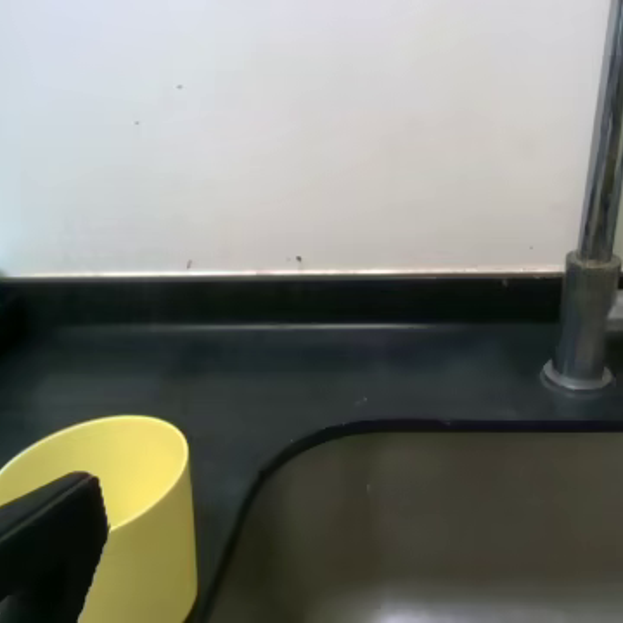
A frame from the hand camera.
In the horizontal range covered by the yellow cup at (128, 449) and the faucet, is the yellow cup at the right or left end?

Left

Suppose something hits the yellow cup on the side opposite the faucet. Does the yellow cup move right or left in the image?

Right

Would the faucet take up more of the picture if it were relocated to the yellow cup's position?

Yes

